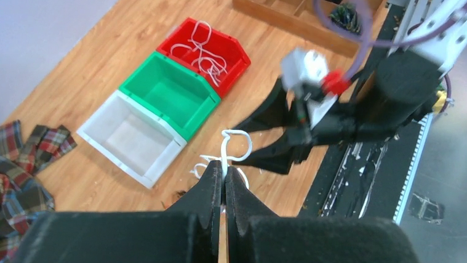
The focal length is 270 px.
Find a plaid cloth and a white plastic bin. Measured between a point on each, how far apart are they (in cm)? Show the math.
Plaid cloth: pixel (5, 199), depth ≈ 53.3 cm
White plastic bin: pixel (132, 136), depth ≈ 59.6 cm
Gap in the image plane ≈ 27.0 cm
Depth gap = 59.6 - 53.3 = 6.3 cm
Total distance = √(gap in the image plane² + depth gap²) = √(27.0² + 6.3²) = 27.7 cm
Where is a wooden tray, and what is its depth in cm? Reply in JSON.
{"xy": [279, 4], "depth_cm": 72.2}
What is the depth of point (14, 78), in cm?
61.9
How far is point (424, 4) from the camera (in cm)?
69.0
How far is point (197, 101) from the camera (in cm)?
62.0
